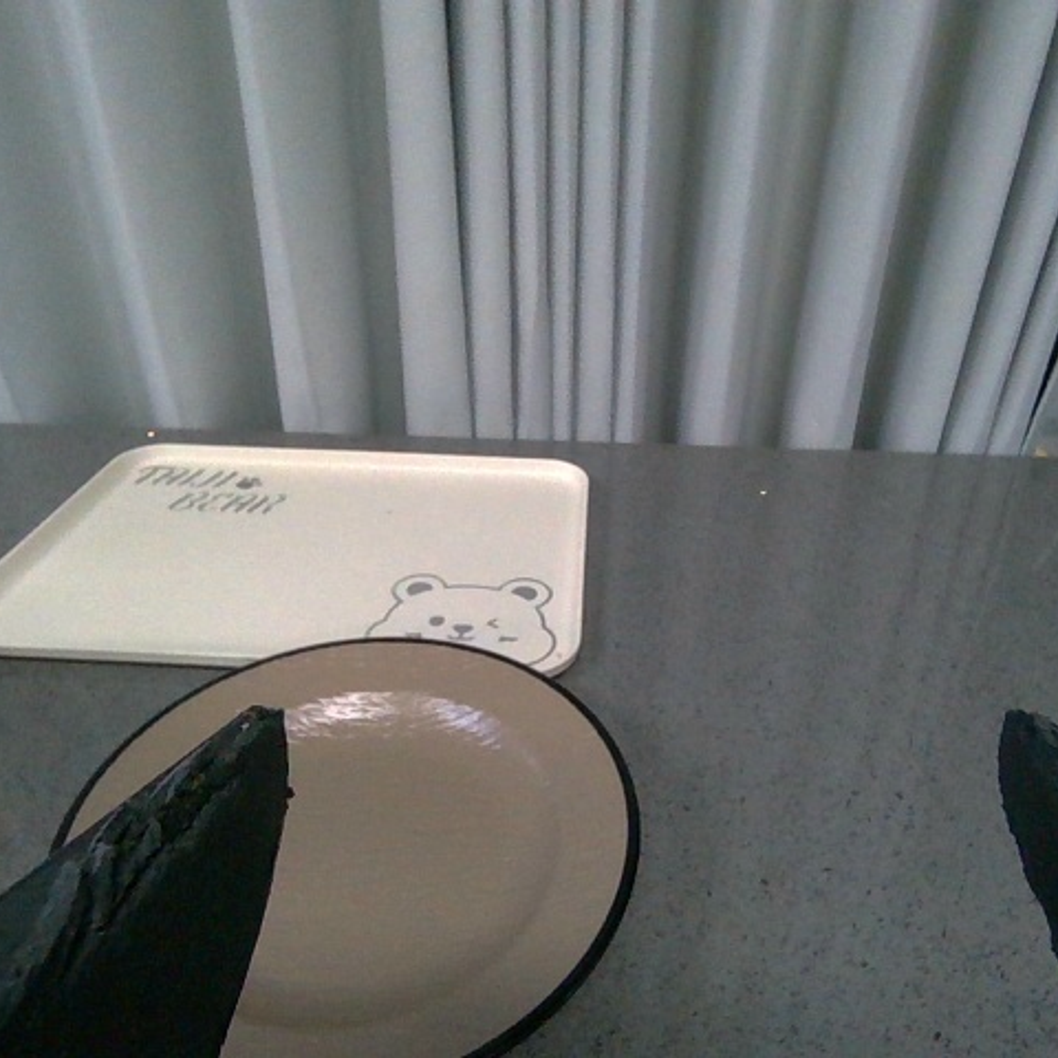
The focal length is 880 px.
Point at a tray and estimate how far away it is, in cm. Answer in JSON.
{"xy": [292, 554], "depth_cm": 58.7}
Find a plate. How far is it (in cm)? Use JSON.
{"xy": [446, 838], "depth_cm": 37.1}
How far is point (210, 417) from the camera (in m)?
0.775
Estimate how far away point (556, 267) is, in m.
0.674
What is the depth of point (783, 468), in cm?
72.8
